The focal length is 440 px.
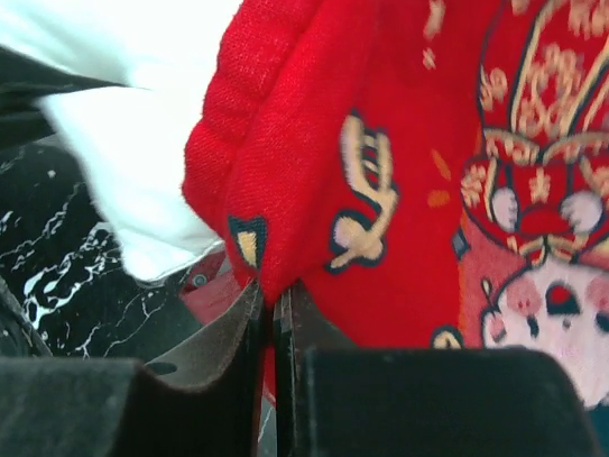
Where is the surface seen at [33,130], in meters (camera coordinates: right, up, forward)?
(-0.130, 0.047, 0.209)

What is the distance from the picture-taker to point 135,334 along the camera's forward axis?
357mm

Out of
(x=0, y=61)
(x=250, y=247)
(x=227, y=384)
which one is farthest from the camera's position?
(x=0, y=61)

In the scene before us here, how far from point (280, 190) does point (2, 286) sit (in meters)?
0.383

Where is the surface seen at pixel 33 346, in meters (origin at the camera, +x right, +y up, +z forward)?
(-0.236, -0.102, 0.375)

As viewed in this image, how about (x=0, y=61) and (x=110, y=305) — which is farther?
(x=110, y=305)

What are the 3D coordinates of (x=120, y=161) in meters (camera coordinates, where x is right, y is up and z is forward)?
(-0.091, 0.033, 0.218)

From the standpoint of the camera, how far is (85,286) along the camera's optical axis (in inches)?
14.55

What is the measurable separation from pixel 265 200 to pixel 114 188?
0.450 feet

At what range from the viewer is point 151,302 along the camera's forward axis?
0.357 metres

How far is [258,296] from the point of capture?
4.72 inches

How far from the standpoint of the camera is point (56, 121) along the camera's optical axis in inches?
8.57

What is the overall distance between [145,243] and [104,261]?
0.510 ft

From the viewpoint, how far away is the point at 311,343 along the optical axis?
8.7 cm

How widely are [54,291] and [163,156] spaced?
0.235 metres

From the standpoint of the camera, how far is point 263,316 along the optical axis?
113 millimetres

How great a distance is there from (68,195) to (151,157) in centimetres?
21.2

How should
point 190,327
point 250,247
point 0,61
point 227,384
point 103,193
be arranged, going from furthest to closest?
1. point 190,327
2. point 103,193
3. point 0,61
4. point 250,247
5. point 227,384

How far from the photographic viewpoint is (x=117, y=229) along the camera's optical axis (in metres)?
0.241

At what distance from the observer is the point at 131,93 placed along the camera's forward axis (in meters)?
0.222

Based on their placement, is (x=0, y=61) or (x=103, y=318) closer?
(x=0, y=61)

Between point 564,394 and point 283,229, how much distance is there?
3.48 inches

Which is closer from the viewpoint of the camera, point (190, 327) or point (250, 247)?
point (250, 247)
